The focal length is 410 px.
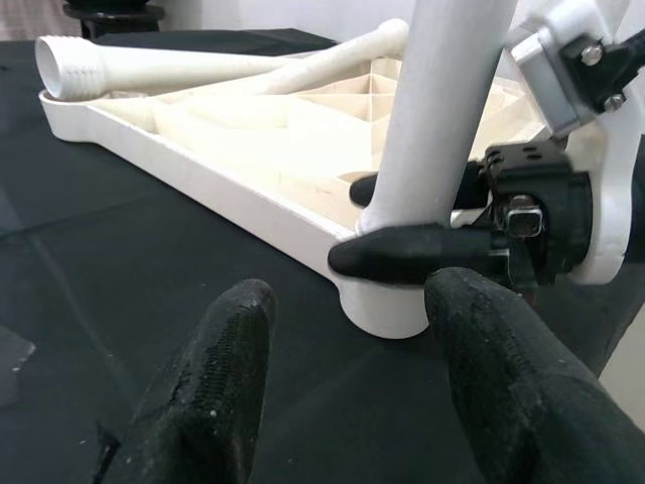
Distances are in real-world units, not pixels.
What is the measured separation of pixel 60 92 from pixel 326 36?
66.5 cm

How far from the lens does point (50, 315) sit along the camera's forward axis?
0.20 metres

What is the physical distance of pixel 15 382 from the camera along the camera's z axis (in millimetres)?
171

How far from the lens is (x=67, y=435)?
0.15 metres

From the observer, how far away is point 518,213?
0.512ft

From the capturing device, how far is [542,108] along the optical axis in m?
0.15

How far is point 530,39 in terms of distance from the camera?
14.1cm

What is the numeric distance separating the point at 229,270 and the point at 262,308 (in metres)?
0.16

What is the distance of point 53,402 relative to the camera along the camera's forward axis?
165 mm

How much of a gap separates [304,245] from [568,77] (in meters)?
0.15

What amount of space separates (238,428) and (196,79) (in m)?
0.42

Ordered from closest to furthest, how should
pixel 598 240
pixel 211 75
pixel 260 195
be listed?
1. pixel 598 240
2. pixel 260 195
3. pixel 211 75

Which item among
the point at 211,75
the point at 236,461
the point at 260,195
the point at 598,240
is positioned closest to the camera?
the point at 236,461

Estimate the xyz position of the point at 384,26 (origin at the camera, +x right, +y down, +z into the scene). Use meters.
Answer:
(0.079, -0.285, 0.540)

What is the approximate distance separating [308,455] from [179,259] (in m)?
0.14

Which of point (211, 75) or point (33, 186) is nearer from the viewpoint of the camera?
point (33, 186)

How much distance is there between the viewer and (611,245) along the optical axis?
0.15 m

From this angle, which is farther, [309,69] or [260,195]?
[309,69]

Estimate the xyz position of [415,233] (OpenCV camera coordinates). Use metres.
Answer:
(0.037, -0.004, 0.169)

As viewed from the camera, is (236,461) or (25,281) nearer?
(236,461)

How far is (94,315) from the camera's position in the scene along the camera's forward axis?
0.20 meters

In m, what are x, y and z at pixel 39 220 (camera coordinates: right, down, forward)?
(-0.186, -0.014, 0.266)

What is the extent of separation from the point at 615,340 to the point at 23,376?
1.008 feet
